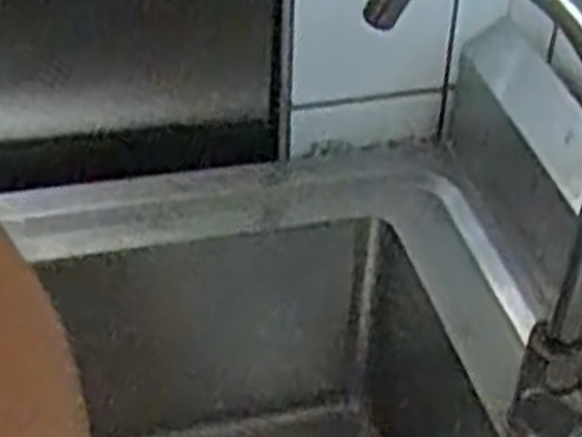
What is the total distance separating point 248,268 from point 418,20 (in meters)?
0.267

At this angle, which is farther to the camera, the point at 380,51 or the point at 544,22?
the point at 380,51

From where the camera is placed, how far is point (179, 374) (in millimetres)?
1118

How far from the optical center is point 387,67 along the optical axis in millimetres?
985

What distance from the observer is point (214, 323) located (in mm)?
1065

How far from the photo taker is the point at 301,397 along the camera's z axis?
106.6cm

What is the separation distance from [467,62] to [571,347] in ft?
1.038

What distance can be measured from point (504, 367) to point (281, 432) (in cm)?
34.9

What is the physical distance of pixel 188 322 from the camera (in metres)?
1.082

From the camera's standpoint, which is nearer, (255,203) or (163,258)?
(255,203)

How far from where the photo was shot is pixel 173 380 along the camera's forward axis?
3.692 feet

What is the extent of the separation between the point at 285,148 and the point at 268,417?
0.907 ft

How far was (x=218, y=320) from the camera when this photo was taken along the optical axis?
3.483 ft

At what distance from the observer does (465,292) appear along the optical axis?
2.871 feet

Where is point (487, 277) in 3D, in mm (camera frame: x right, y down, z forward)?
(157, 47, 881)

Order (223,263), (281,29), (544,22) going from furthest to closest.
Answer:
(223,263) → (281,29) → (544,22)

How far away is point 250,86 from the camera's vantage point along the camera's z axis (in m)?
0.955

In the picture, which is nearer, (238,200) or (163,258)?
(238,200)

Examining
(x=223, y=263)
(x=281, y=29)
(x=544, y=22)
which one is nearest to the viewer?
(x=544, y=22)

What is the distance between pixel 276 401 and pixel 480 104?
1.184 feet

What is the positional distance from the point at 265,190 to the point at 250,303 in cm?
13.1

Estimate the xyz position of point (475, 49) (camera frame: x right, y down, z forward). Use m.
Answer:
(0.152, -0.139, 0.904)

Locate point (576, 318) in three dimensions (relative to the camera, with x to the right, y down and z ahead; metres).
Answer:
(0.174, 0.061, 0.672)
